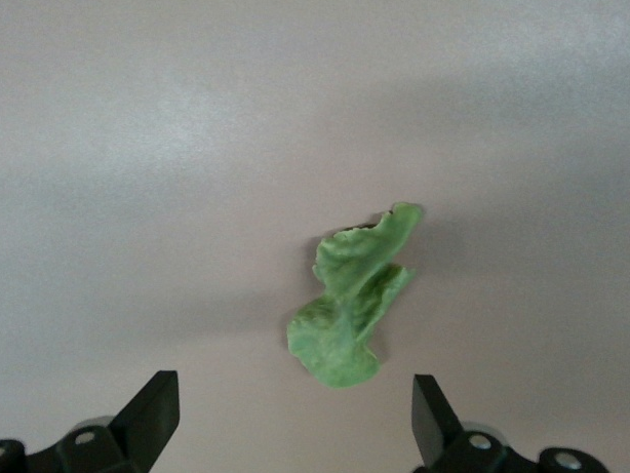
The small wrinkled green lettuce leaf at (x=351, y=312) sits 9.4 in from the camera.
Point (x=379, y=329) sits 10.9 in from the camera.
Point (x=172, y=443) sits 12.5 in from the camera.
